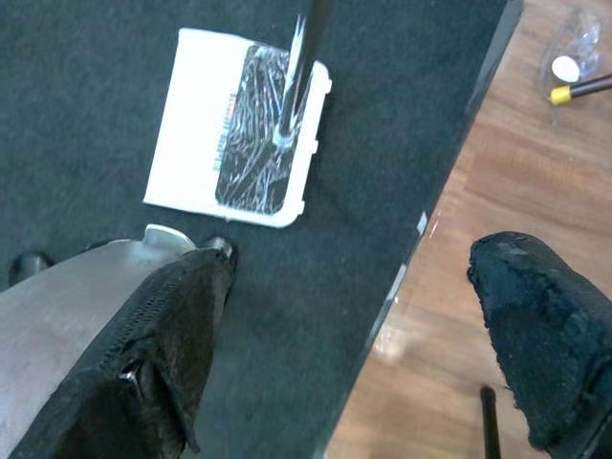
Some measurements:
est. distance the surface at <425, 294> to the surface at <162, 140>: 49.1 cm
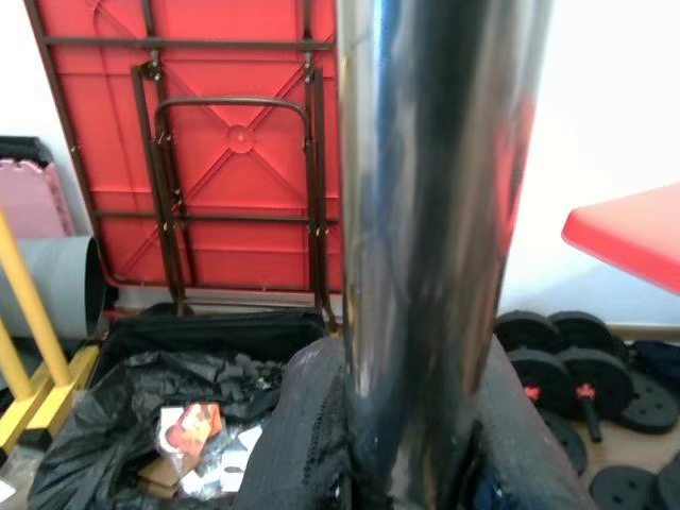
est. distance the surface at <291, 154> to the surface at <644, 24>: 79.9 cm
